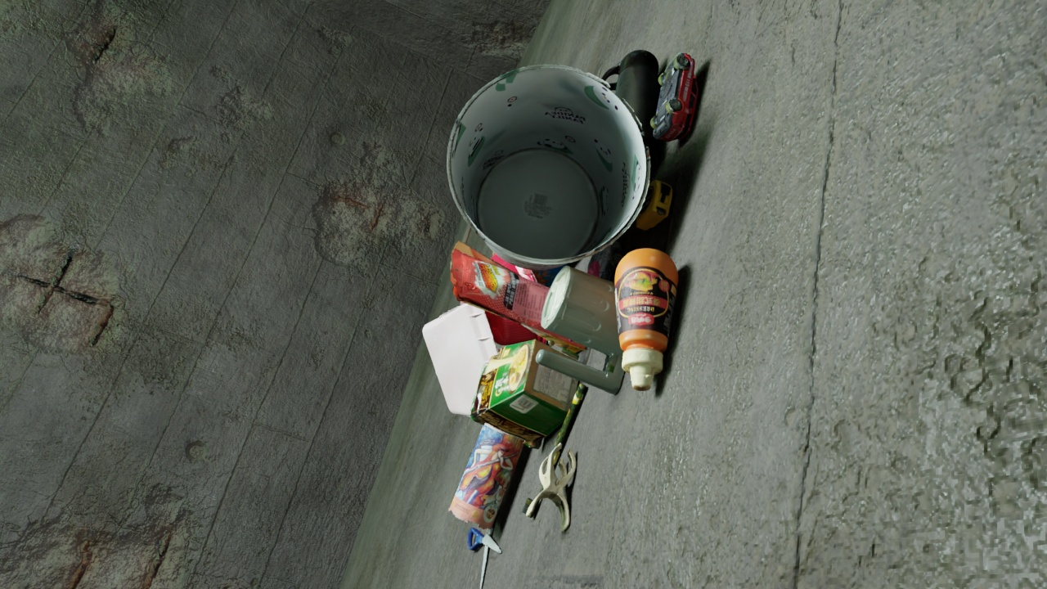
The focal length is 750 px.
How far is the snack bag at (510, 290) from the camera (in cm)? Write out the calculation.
Edge pixels: (450, 276), (585, 347)
True size parallel to the image plane: about 20.8 cm
Size in the image = sqrt((585 - 450)^2 + (347 - 276)^2) = 153 px
Distance = focal length * true size / size in the image = 750 * 20.8 / 153 = 102.0 cm
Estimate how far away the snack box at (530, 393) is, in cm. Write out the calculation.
Edge pixels: (547, 346), (505, 433)
True size parallel to the image plane: about 13.0 cm
Size in the image = sqrt((547 - 505)^2 + (433 - 346)^2) = 97 px
Distance = focal length * true size / size in the image = 750 * 13.0 / 97 = 100.5 cm
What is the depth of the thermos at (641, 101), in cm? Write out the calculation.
Edge pixels: (606, 69), (657, 170)
True size parallel to the image plane: about 16.4 cm
Size in the image = sqrt((657 - 606)^2 + (170 - 69)^2) = 113 px
Distance = focal length * true size / size in the image = 750 * 16.4 / 113 = 108.8 cm
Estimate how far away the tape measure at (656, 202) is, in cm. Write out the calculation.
Edge pixels: (664, 182), (645, 230)
True size parallel to the image plane: about 6.3 cm
Size in the image = sqrt((664 - 645)^2 + (230 - 182)^2) = 52 px
Distance = focal length * true size / size in the image = 750 * 6.3 / 52 = 90.9 cm
